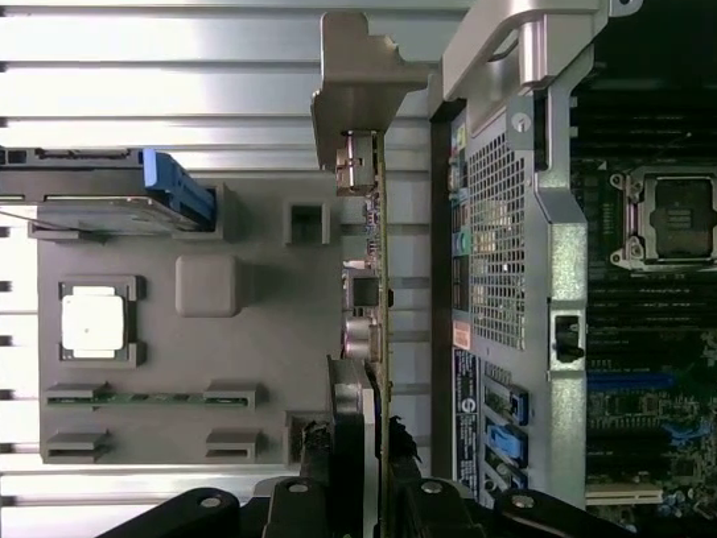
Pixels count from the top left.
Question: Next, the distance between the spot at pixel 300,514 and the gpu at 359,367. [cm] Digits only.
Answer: 5.9

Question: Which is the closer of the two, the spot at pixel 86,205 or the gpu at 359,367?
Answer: gpu at 359,367

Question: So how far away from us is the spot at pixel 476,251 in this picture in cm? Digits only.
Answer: 32.3

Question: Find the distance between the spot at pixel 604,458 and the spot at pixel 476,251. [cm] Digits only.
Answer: 19.1

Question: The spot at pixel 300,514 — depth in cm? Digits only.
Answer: 9.4

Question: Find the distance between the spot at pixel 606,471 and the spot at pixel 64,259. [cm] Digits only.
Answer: 42.1

